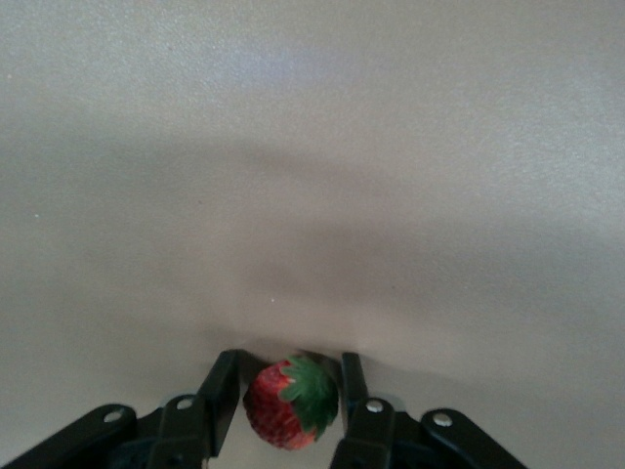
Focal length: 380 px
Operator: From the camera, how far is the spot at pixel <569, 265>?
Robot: Roughly 13.8 centimeters.
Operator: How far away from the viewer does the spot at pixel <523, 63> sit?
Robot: About 12.4 centimeters from the camera.
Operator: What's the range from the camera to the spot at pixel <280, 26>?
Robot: It's 12.6 centimeters away.
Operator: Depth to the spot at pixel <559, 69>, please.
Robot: Depth: 12.4 centimeters.
